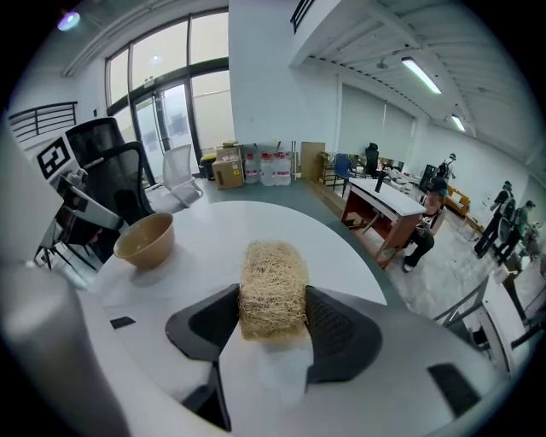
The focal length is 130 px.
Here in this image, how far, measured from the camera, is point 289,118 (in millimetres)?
2207

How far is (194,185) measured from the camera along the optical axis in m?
1.10

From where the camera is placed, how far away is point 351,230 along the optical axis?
4.696 ft

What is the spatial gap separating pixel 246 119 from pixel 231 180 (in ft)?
4.30

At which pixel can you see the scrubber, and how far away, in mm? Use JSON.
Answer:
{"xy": [274, 281], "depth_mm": 91}

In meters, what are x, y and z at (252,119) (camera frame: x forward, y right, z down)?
(2.151, -0.425, -2.048)

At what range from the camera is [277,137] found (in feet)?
7.92

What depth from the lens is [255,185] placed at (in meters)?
2.30

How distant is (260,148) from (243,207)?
2.34 m

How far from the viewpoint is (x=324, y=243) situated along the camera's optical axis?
0.675 ft

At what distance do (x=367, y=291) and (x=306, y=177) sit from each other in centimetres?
311.0

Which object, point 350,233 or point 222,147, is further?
point 222,147

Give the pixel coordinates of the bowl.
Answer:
(146, 239)

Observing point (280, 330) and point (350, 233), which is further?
point (350, 233)

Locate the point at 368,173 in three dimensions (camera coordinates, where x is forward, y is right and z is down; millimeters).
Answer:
(3002, 2651, -1368)

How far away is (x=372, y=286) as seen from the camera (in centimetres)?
13.7

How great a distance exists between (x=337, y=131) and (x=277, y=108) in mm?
1464

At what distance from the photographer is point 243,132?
227.5cm

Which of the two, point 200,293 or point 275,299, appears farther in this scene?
point 200,293
